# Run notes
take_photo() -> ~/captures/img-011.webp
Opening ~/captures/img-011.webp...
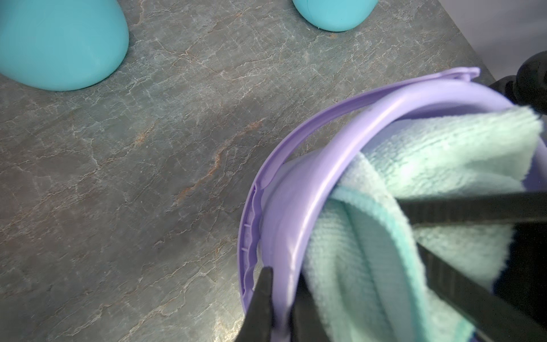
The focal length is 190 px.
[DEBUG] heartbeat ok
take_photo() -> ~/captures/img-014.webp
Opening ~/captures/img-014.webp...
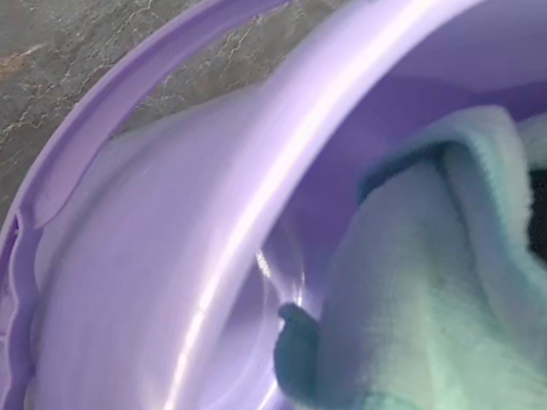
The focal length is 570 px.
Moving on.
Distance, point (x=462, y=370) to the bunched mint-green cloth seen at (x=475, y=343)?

0.2 inches

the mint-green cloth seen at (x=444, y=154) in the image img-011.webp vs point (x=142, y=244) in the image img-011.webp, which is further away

point (x=142, y=244) in the image img-011.webp

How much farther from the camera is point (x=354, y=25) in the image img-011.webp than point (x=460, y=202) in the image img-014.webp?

9.0 inches

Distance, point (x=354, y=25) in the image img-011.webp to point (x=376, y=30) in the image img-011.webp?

2.6 inches

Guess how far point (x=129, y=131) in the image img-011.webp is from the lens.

11.0 inches

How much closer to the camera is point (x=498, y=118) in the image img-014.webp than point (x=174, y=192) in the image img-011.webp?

5.2 inches

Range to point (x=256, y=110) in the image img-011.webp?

12.4 inches

